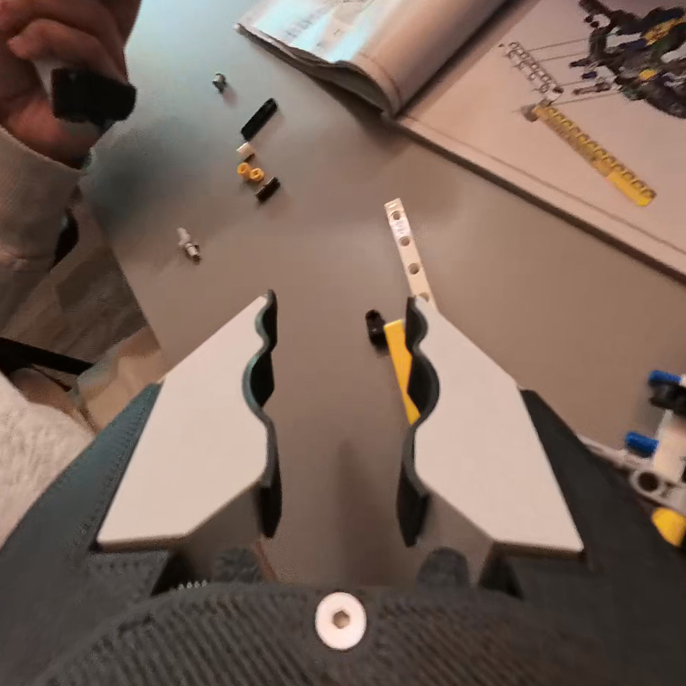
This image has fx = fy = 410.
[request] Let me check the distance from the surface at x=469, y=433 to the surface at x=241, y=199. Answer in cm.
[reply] Around 22.2 cm.
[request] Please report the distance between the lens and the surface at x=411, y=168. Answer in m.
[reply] Around 0.217 m.
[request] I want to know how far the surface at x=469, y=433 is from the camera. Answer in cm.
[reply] Around 8.1 cm.
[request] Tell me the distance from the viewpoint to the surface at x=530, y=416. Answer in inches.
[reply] Around 3.3 in.
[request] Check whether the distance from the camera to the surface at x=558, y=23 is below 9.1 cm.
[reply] Nope.
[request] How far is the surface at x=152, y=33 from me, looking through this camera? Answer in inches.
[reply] Around 14.2 in.
